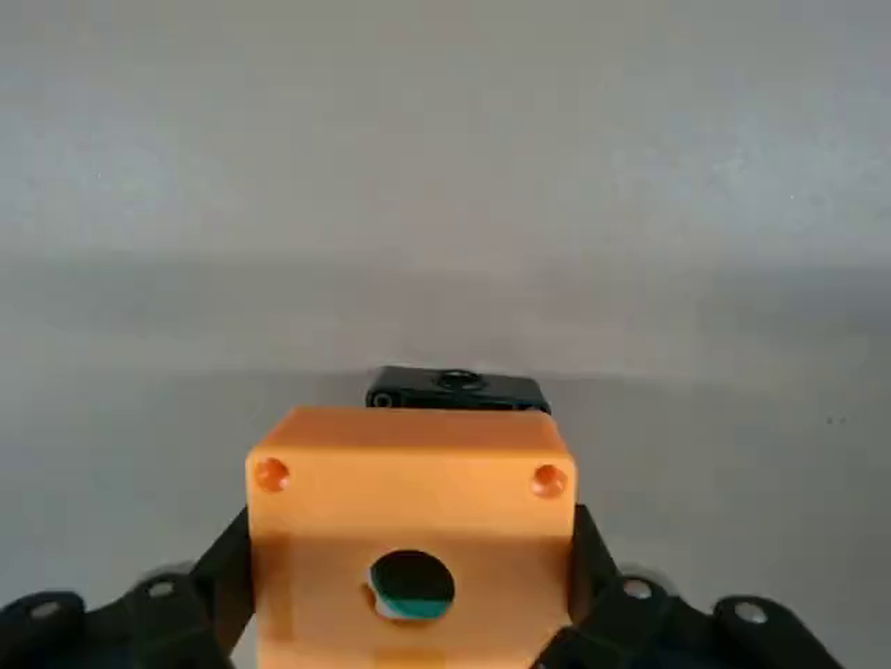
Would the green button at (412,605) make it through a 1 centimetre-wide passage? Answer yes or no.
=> no
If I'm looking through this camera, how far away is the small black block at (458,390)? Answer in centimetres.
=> 21.0 centimetres
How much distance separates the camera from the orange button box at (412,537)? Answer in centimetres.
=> 12.5 centimetres
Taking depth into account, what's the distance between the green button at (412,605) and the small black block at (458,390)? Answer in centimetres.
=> 9.2 centimetres
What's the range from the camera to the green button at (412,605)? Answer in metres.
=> 0.130 metres
